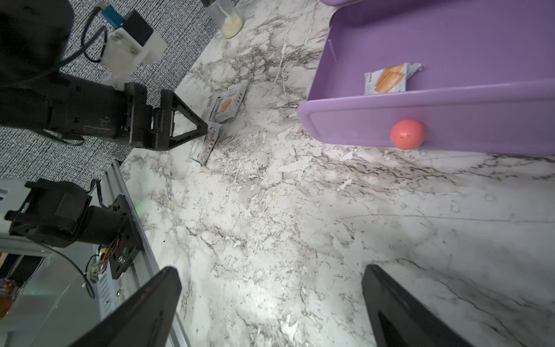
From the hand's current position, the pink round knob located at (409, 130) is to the right.
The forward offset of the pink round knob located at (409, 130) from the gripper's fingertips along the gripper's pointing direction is 9 centimetres.
